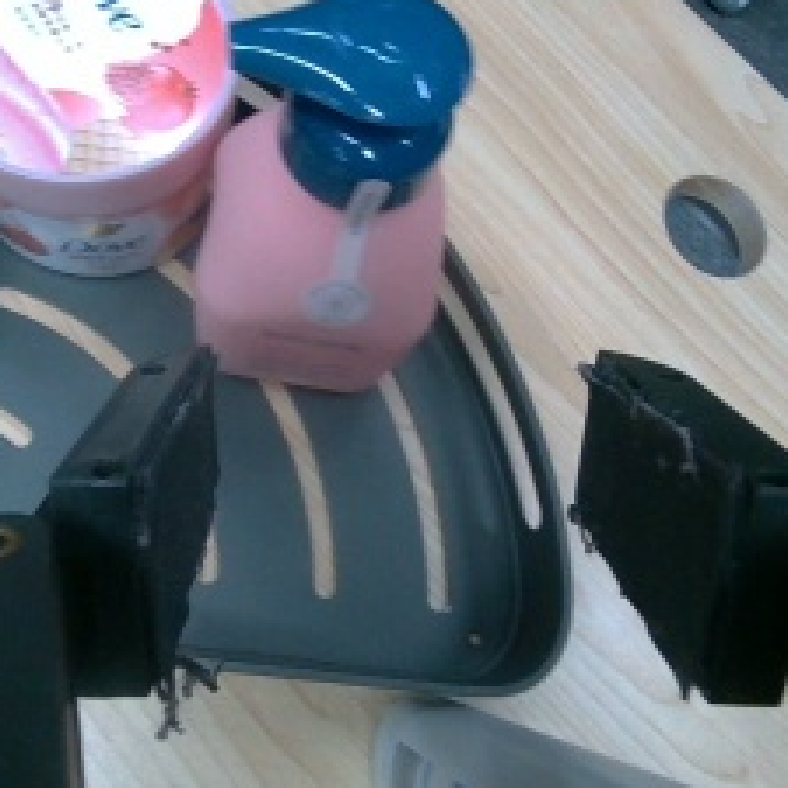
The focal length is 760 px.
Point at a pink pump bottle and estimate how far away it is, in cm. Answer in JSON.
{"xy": [323, 239], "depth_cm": 18.2}
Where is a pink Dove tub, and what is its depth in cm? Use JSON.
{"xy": [64, 47], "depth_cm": 21.9}
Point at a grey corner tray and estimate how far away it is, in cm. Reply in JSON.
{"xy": [383, 579], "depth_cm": 26.1}
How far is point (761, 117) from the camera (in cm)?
35.1
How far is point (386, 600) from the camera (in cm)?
25.9
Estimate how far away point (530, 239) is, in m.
0.312
